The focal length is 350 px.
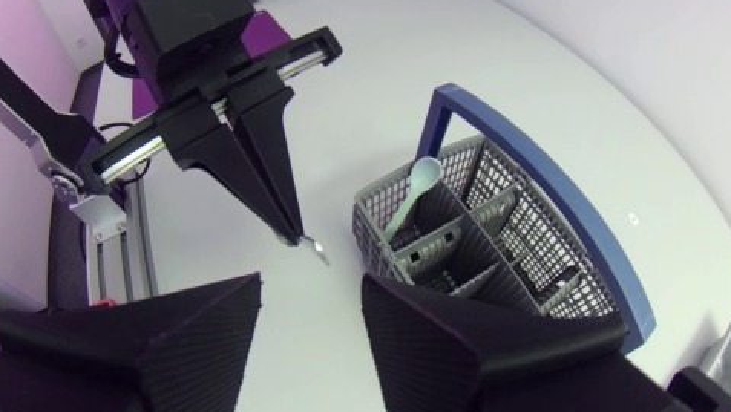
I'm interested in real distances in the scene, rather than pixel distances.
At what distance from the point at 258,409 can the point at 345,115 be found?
1.340 feet

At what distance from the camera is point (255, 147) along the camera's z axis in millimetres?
164

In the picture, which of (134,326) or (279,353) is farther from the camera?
(279,353)

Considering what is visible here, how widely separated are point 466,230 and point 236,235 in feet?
0.876

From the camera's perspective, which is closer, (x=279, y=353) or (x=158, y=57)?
(x=158, y=57)

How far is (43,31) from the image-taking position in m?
1.369

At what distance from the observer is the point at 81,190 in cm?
30.7

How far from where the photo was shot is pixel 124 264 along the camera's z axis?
338 millimetres

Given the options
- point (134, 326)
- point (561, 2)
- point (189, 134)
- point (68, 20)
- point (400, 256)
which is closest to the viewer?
point (134, 326)

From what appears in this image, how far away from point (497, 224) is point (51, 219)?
6.267 feet

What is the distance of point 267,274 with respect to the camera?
373mm

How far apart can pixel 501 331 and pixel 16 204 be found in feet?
5.846

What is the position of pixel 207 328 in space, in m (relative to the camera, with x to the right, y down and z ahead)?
(-0.038, 0.031, 0.076)

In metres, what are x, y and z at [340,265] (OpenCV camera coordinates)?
(-0.026, 0.066, 0.379)

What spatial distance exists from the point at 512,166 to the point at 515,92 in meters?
0.307

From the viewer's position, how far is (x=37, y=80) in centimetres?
129.3

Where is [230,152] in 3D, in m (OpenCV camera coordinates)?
(-0.064, -0.026, 0.156)

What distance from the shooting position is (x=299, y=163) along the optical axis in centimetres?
45.9

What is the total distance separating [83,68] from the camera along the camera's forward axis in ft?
6.256

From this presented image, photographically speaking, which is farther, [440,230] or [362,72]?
[362,72]

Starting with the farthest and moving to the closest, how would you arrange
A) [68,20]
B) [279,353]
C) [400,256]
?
[68,20] → [279,353] → [400,256]

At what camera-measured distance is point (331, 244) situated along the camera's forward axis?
393 millimetres

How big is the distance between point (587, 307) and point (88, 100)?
2673 millimetres
